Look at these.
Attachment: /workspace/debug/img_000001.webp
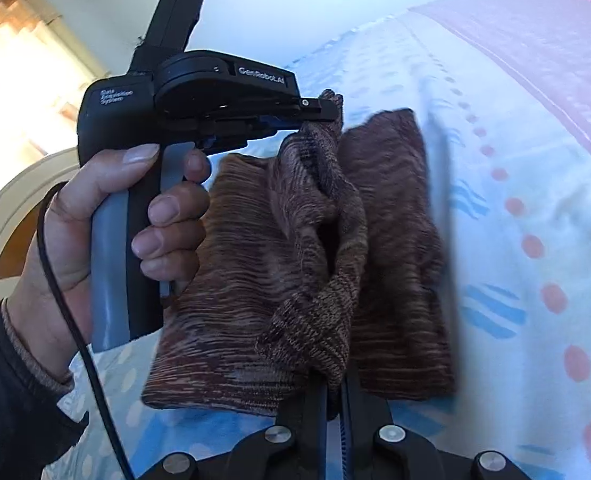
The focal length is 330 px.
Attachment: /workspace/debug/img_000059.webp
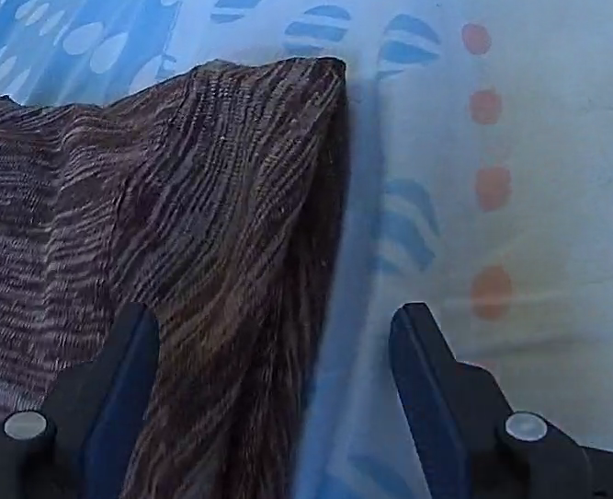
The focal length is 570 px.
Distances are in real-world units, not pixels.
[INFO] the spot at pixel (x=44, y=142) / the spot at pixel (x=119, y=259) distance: 8.6 cm
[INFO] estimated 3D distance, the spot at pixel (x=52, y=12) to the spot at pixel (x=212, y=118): 34.8 cm
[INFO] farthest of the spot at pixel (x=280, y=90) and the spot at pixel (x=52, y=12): the spot at pixel (x=52, y=12)
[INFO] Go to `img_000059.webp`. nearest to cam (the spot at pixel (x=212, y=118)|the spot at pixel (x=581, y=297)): the spot at pixel (x=581, y=297)
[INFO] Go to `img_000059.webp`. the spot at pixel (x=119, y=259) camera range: 15.7 cm
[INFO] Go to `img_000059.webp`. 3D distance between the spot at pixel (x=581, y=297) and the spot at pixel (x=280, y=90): 11.1 cm
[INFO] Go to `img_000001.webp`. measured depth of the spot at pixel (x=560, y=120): 16.5 cm
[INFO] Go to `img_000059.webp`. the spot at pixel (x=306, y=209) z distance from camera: 15.9 cm
